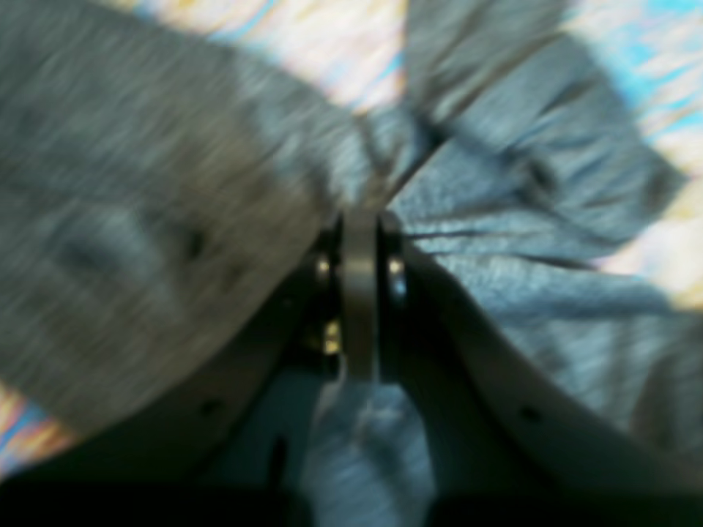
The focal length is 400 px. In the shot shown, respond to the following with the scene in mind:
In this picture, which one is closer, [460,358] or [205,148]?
[460,358]

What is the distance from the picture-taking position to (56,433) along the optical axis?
195 mm

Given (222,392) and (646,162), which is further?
(646,162)

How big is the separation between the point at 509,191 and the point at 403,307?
0.124 m

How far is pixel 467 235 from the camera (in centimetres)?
17.4

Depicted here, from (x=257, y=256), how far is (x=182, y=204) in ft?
0.165

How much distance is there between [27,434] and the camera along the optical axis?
0.197 metres

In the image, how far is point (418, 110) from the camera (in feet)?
0.697

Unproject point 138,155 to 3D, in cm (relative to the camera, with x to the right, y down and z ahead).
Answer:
(-11.6, -5.9, 22.4)

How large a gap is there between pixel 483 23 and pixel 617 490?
0.816ft

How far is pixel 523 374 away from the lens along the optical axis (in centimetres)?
6.3

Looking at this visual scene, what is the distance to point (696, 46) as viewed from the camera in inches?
8.19

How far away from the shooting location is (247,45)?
0.766 ft

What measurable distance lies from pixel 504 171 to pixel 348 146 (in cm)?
8.1

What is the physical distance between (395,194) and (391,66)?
0.275ft

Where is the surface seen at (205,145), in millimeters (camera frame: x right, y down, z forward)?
(-79, -64, 221)

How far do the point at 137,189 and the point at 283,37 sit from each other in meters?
0.118

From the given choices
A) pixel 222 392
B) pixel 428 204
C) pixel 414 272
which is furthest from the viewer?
pixel 428 204

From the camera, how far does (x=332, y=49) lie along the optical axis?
0.229m

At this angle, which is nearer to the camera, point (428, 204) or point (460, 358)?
point (460, 358)

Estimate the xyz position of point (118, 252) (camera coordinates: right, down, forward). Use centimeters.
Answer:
(-11.6, -0.6, 20.4)

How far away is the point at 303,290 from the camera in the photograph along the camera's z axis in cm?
8.7

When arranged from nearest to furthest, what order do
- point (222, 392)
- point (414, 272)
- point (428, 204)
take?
point (222, 392)
point (414, 272)
point (428, 204)
